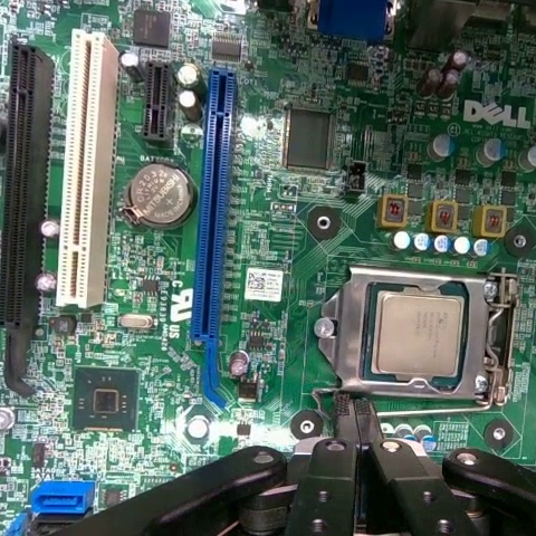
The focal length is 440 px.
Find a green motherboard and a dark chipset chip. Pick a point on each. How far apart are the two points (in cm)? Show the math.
Green motherboard: at (338, 166), depth: about 16.0 cm
Dark chipset chip: at (152, 25), depth: about 15.1 cm
Offset in the image plane: about 8.0 cm
Depth offset = 16.0 - 15.1 = 0.9 cm
Distance = sqrt(offset in the image plane^2 + depth offset^2) = sqrt(8.0^2 + 0.9^2) = 8.1 cm
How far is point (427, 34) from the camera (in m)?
0.151
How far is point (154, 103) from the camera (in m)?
0.143
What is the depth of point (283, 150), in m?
0.158
